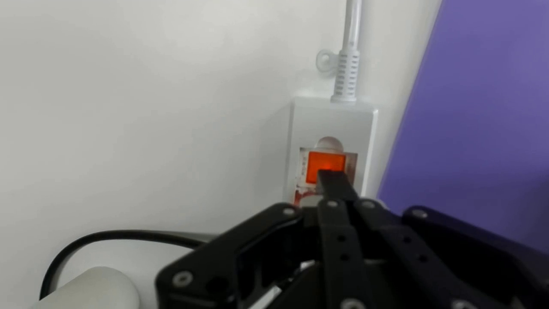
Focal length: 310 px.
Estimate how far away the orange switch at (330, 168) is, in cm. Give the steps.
Physical size ≈ 2.1 cm
Edge pixels: (307, 167), (344, 170)
Apparent size = √((344 - 307)² + (170 - 167)²) = 37 px
Distance = focal length · physical size / apparent size = 310 · 2.1 / 37 = 17.6 cm
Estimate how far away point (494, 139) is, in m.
0.202
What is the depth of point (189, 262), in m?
0.092
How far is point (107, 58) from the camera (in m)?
0.224
